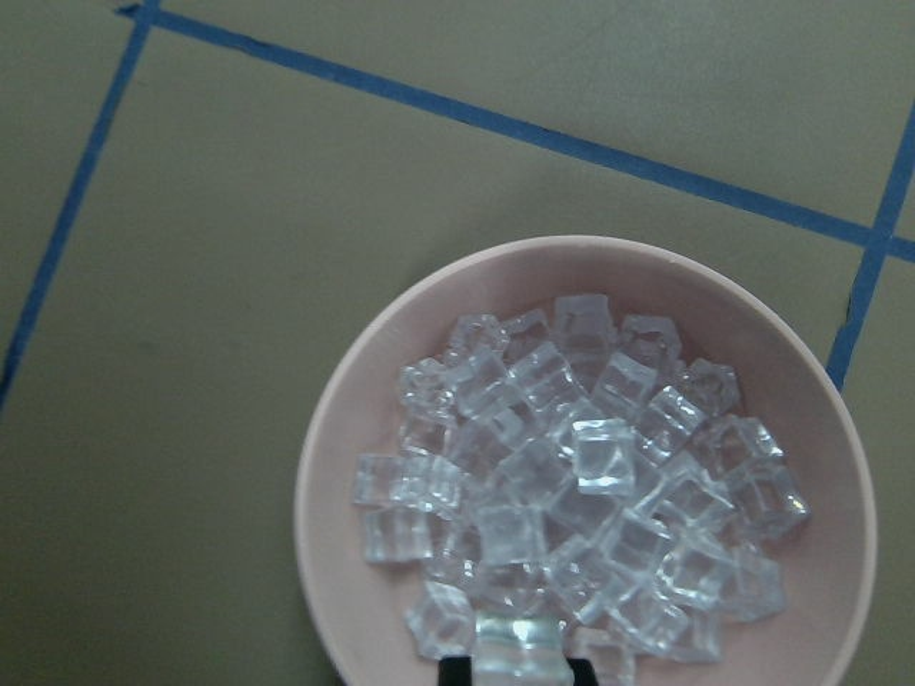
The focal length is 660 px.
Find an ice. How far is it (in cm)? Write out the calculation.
Position in the image: (439, 620)
Opposite edges: (432, 657), (450, 587)
Size in the image = sqrt((450 - 432)^2 + (657 - 587)^2) = 72 px
Real size: about 3.0 cm
Depth = focal length * real size / size in the image = 660 * 3.0 / 72 = 27.5 cm
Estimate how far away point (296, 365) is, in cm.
34.7
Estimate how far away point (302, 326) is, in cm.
34.8
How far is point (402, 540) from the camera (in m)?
0.281
